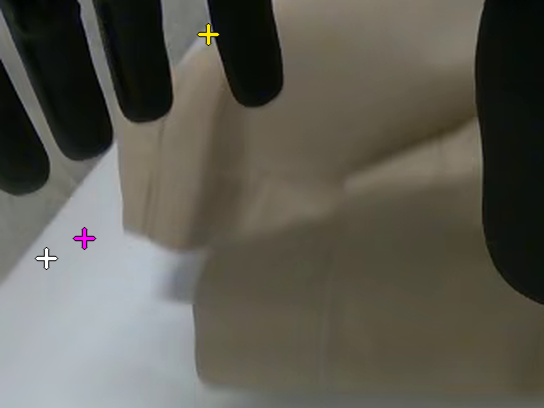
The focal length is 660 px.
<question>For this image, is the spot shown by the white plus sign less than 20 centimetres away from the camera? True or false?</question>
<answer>false</answer>
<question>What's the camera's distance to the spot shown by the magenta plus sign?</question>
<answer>~48.6 centimetres</answer>
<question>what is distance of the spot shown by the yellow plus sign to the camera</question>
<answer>~66.5 centimetres</answer>
